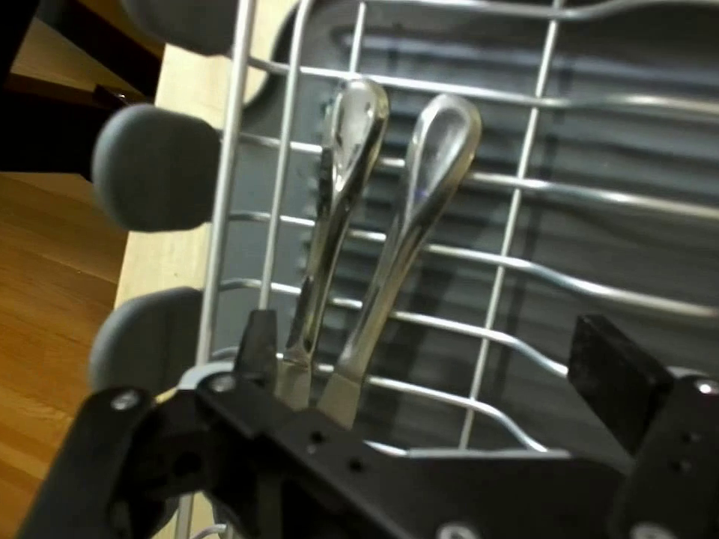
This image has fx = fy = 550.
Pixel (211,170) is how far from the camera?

About 0.186 m from the camera.

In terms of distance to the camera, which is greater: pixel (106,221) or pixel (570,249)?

Pixel (106,221), it's more distant.

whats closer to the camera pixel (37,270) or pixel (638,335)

Pixel (638,335), it seems.

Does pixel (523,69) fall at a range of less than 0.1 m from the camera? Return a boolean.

false

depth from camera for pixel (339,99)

Roughly 0.227 m from the viewpoint.

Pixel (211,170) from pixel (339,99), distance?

About 0.069 m, straight-line.

